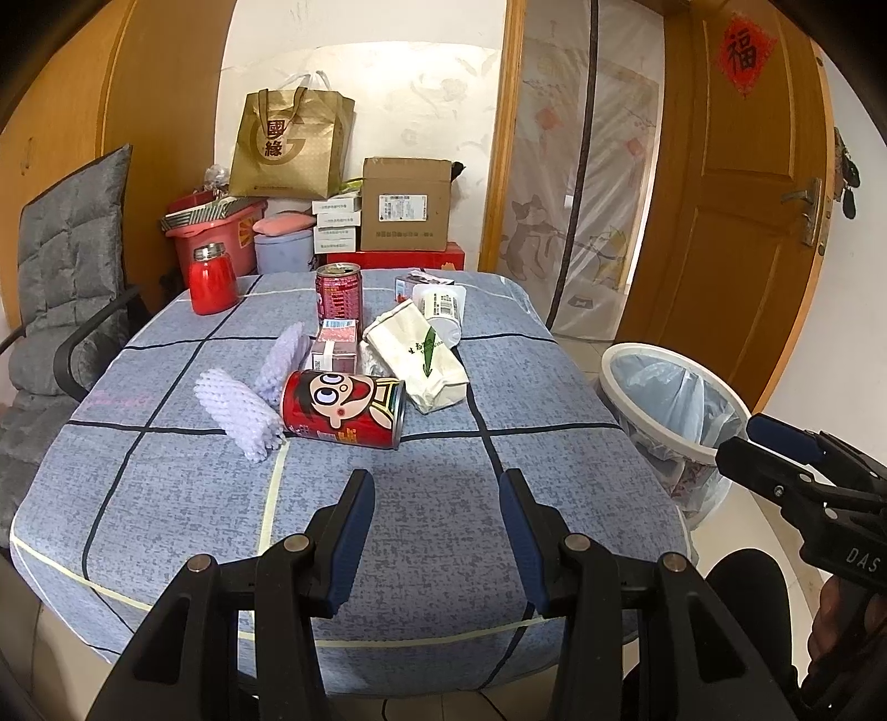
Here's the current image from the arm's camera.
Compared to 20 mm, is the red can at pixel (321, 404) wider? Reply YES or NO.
YES
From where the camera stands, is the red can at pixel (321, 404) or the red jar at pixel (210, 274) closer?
Pretty sure it's the red can.
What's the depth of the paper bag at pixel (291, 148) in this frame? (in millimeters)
It's 632 mm away.
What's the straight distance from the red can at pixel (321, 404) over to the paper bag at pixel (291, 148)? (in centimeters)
Close to 78.4 cm.
